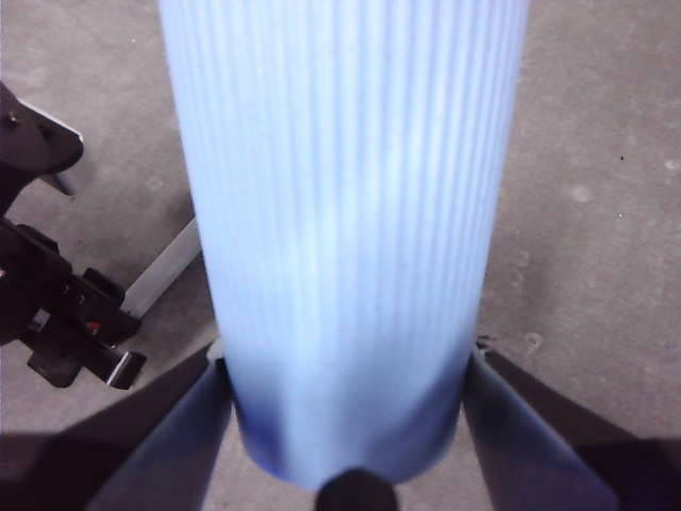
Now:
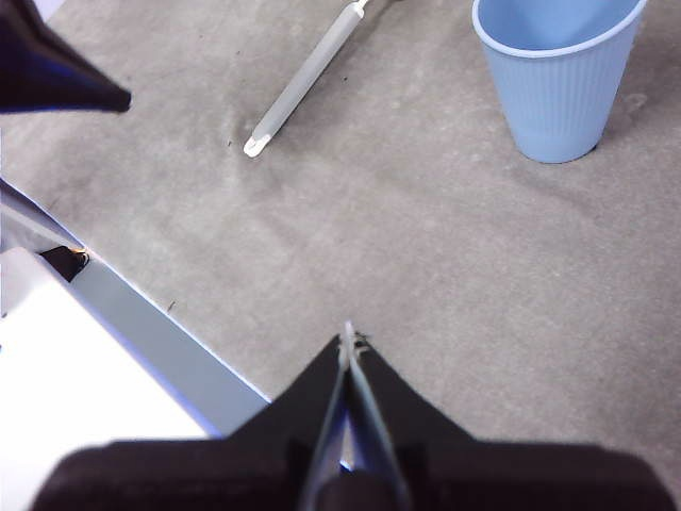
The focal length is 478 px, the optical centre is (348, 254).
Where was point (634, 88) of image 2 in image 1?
[530, 328]
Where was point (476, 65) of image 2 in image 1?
hidden
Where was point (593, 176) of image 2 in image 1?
hidden
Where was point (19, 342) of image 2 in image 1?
out of view
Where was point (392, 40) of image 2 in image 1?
hidden
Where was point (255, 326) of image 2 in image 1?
out of view
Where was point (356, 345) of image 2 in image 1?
on the gripper
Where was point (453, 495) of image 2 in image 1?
on the gripper
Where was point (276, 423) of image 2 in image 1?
on the gripper
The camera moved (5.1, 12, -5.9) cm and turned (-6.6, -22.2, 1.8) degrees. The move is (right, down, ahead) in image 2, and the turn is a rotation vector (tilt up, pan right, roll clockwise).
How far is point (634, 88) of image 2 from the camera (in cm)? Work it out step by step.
In image 1: (530, 328)
Lens distortion: small
Without the rotation = (530, 328) rotated by (6.6, 22.2, -1.8) degrees = (792, 274)
Parallax in y = 274 - 88 = 186 px
Pixels from centre = 274 - 254 = 20 px
Depth = (focal length · move down - pixels from centre · move ahead) / parallax = (478 · 12 - 20 · (-5.9)) / 186 = (5736 - (-118)) / 186 = 5854 / 186 = 31.5 cm
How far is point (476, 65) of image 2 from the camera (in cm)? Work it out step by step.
In image 1: hidden, so can't triangulate
Depth ≈ 37.5 cm
